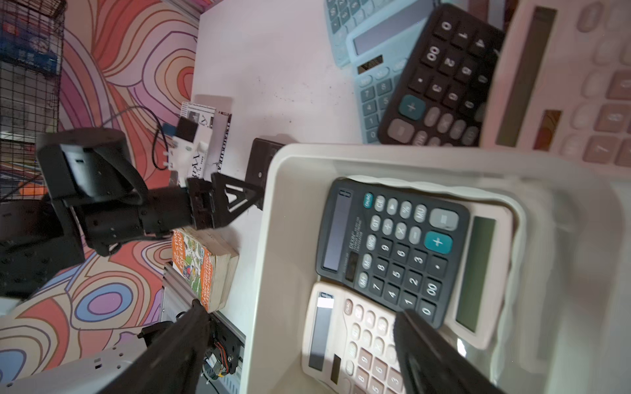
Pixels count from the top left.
1. Pulling a string tight with the pink calculator at 559,97 as the anchor and the light blue calculator at 380,44 as the far end, which way does it stretch in the image, right or left?
(1) right
(2) left
(2) left
2. If a pan meant to centre the pink calculator at 559,97 went the right way but far too far, which edge of the view would the pink calculator at 559,97 drift toward, right or left?
(1) right
(2) left
(2) left
